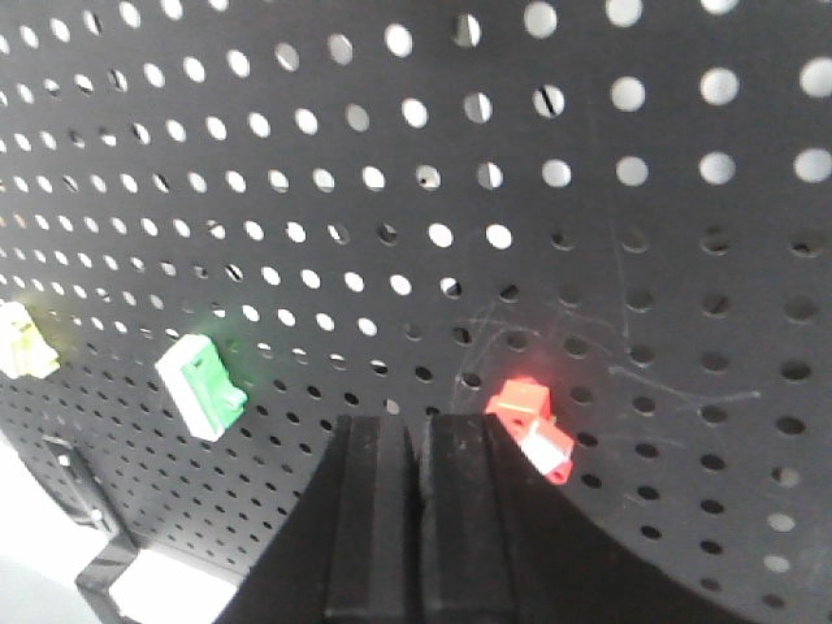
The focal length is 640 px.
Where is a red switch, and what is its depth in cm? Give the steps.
Location: (521, 406)
Opposite edges: (504, 386), (572, 462)
Apparent span = √((572 − 504)² + (462 − 386)²) = 102 px
Real span ≈ 3.0 cm
Distance = focal length × real span / apparent span = 640 × 3.0 / 102 = 18.8 cm
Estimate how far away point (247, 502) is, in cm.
31.1
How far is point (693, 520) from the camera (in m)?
0.18
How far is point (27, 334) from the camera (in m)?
0.30
